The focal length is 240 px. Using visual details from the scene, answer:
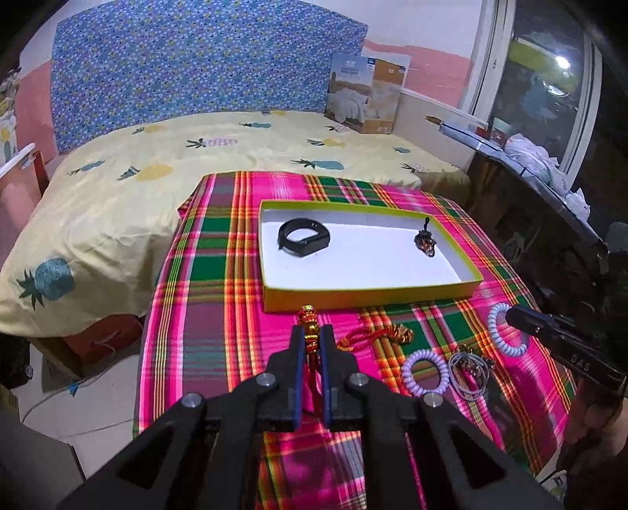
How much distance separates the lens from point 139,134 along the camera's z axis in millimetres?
765

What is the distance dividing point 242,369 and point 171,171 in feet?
1.994

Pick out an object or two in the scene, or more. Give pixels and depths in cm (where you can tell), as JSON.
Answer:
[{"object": "cardboard box", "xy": [367, 94], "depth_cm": 110.9}, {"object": "black band", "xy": [303, 236]}, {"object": "dark shelf", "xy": [550, 188]}, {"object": "green-rimmed white tray", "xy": [369, 292], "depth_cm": 21.8}, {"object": "red knot charm", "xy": [377, 336], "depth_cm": 21.5}, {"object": "yellow pineapple sheet", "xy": [157, 177], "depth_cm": 51.3}]

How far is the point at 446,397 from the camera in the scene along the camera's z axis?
0.580ft

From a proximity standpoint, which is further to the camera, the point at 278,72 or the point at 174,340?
the point at 278,72

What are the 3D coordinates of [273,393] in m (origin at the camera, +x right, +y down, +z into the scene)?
(-0.012, 0.041, 0.071)

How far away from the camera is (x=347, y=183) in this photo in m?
0.454

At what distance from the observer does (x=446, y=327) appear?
24.0 centimetres

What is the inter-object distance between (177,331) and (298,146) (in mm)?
843

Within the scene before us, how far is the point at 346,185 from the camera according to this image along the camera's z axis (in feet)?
1.460

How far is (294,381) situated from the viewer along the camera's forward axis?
7.6 cm

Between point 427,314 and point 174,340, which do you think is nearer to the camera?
point 174,340

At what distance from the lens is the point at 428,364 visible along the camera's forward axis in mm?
202

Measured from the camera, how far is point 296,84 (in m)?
1.202

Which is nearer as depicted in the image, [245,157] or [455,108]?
[245,157]

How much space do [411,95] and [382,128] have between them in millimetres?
327

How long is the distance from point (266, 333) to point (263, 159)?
2.030ft

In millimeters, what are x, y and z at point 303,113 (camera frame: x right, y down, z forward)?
(-45, -1020, 1341)
